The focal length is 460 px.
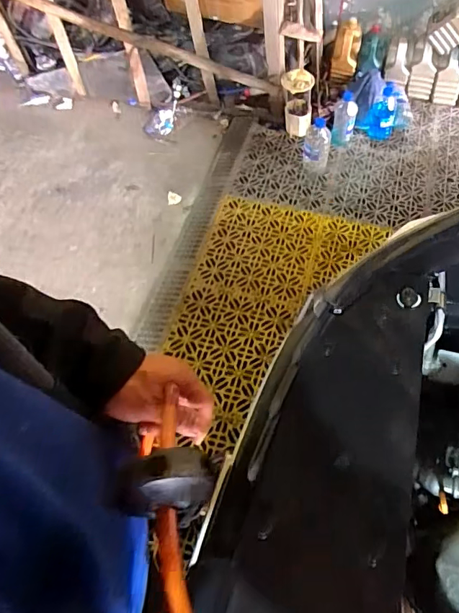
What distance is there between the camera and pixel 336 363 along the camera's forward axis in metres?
0.66

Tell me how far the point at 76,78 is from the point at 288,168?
0.98m

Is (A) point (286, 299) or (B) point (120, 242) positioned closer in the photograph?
(A) point (286, 299)

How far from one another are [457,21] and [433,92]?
31.2cm

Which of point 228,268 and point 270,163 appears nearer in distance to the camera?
point 228,268

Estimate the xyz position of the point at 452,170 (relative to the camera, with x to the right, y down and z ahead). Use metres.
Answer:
(0.970, -0.597, 1.747)

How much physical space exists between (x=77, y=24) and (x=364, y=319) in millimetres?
1649

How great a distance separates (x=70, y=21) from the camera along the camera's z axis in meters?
1.71

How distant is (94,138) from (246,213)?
76.0cm

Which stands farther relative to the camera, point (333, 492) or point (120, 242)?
point (120, 242)

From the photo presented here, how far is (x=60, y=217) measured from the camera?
1.88 metres

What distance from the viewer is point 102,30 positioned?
66.57 inches

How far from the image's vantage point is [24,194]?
1.93 meters

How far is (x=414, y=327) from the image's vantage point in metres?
0.64

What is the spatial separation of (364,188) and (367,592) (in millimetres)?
1465

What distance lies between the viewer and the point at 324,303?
2.284ft

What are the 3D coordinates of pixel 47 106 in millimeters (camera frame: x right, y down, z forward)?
(-745, -888, 2030)

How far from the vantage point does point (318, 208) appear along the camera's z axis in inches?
66.48

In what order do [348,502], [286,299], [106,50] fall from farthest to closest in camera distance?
[106,50] → [286,299] → [348,502]

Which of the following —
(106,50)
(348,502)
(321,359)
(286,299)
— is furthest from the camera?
(106,50)

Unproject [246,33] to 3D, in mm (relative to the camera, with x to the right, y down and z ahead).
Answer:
(73, -1114, 1696)

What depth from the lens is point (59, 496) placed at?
37.0 centimetres

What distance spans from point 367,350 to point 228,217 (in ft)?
3.81
